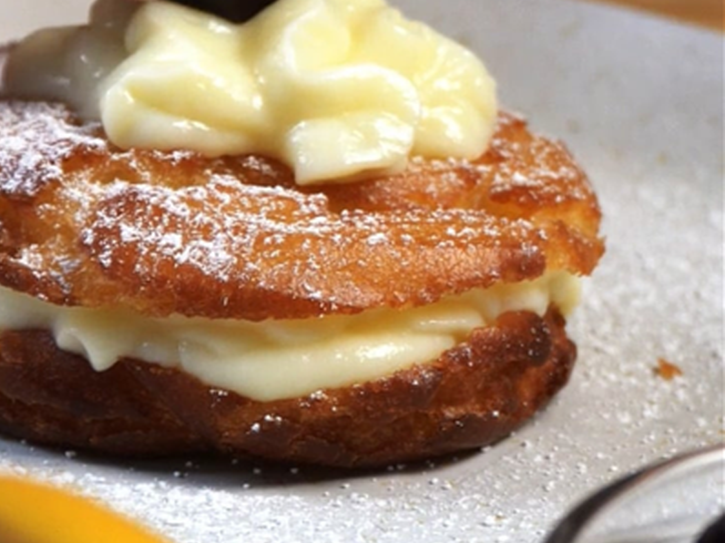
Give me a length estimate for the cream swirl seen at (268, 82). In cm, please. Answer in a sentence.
The physical length of the cream swirl seen at (268, 82) comes to roughly 6.4 cm.
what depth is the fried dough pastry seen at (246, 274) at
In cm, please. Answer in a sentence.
The range from the camera to the fried dough pastry seen at (246, 274) is 42.2 cm.
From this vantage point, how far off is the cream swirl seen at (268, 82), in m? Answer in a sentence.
The camera is separated from the cream swirl seen at (268, 82) by 0.444 m.
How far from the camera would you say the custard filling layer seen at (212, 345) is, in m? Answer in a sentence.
From the viewpoint of this photo, the custard filling layer seen at (212, 345) is 0.430 m away.
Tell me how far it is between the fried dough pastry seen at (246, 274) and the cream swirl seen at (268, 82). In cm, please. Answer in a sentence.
Measured in 3D, the distance from the fried dough pastry seen at (246, 274) to the cream swirl seen at (268, 82) is 3.3 cm.
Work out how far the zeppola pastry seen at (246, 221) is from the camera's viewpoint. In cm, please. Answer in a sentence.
The camera sees the zeppola pastry seen at (246, 221) at a depth of 42.9 cm.
